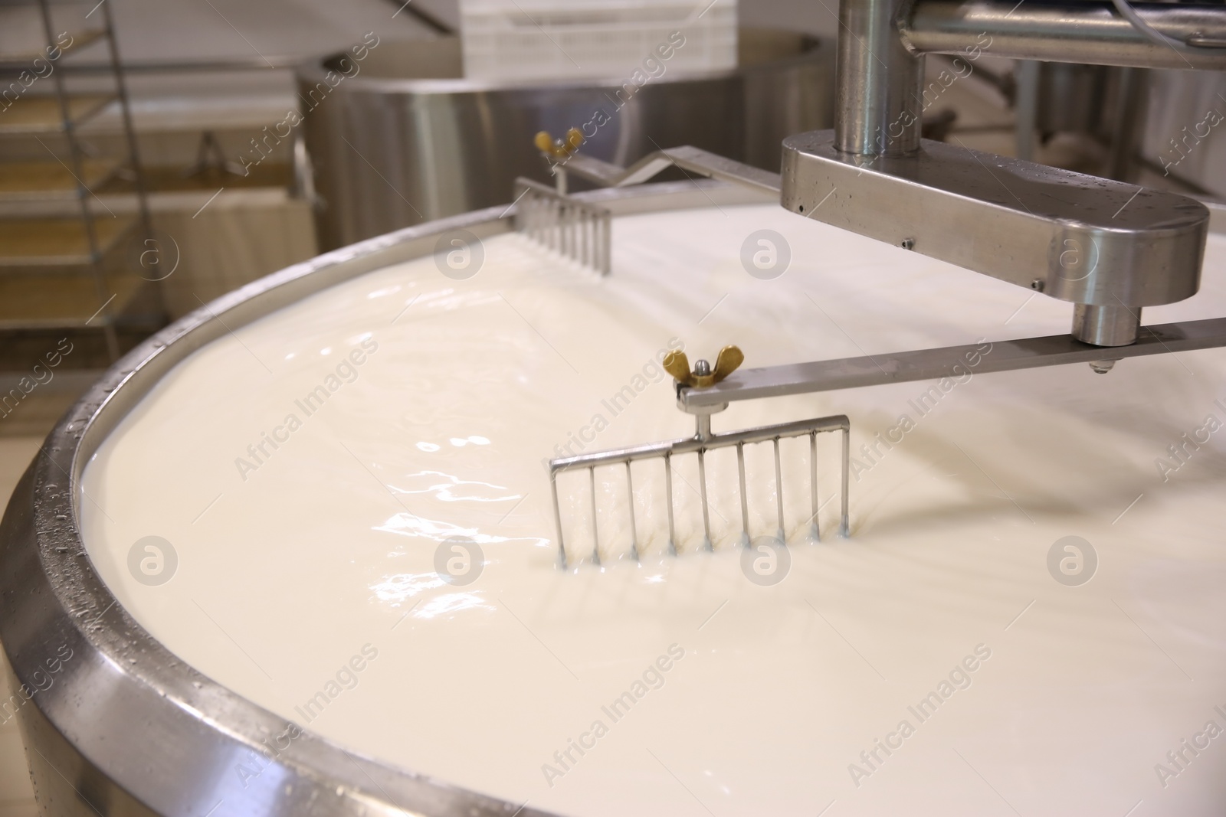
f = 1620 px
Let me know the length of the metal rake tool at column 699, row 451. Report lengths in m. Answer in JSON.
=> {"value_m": 0.32}
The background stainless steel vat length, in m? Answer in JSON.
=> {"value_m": 1.18}
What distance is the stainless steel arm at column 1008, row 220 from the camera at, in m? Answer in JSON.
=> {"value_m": 1.60}
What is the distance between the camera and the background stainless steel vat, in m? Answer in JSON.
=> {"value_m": 3.57}
